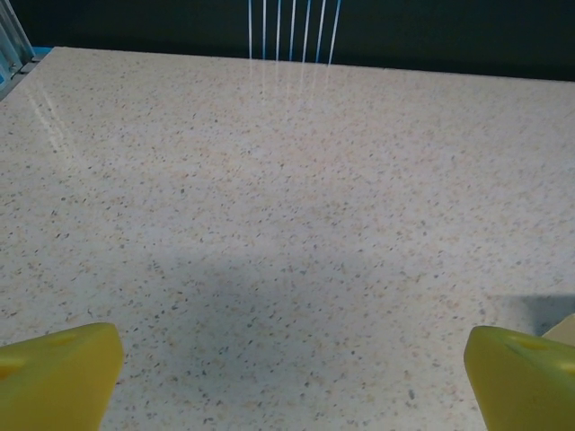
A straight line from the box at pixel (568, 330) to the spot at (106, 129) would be 41.9 cm long.
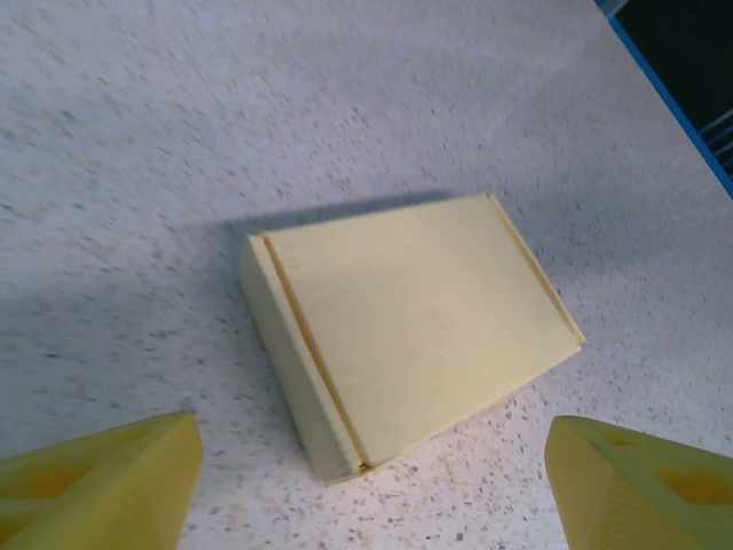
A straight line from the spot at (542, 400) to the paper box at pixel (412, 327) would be 12.3 cm long.
